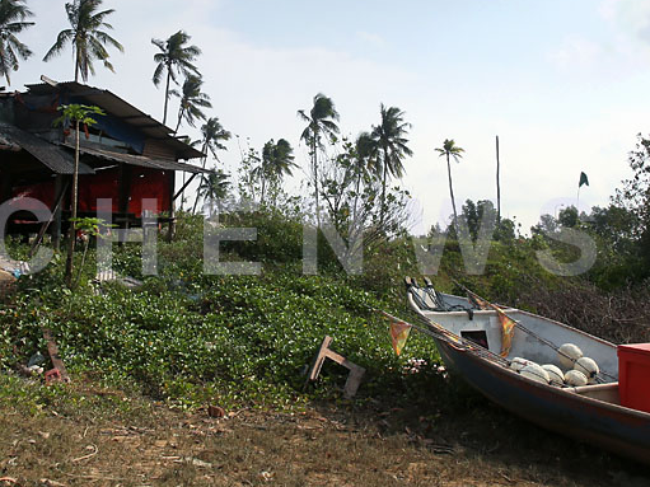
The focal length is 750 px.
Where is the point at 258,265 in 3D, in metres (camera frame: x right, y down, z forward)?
(-1.35, 0.40, 15.07)

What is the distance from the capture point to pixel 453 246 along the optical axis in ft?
84.1

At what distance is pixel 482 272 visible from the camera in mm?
21445

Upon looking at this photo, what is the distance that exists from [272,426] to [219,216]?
11367 mm

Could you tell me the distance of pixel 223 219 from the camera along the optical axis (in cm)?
1817

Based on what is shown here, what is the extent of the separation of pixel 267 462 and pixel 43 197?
13.4m

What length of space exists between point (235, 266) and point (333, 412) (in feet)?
21.2

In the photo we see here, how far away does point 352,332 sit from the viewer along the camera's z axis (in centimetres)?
1114

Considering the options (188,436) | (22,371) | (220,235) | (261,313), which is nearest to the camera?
(188,436)

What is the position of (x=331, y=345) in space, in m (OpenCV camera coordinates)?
(0.05, 1.27, 9.95)

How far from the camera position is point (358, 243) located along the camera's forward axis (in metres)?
17.0

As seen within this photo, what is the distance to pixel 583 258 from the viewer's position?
22.2 m

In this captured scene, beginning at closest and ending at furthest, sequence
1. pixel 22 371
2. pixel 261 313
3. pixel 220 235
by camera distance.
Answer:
pixel 22 371 → pixel 261 313 → pixel 220 235

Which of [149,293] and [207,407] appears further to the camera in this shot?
[149,293]

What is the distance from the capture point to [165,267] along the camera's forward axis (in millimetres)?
13352

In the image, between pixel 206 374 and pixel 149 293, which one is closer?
pixel 206 374

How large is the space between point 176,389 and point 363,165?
1066cm

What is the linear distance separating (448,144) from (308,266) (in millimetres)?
28525

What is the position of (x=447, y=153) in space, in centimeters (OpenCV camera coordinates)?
(687, -525, 4343)

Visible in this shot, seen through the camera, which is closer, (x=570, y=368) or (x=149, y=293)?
(x=570, y=368)

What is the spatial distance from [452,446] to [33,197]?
1320cm

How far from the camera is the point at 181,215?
70.0 ft

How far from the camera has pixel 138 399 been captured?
7.90 meters
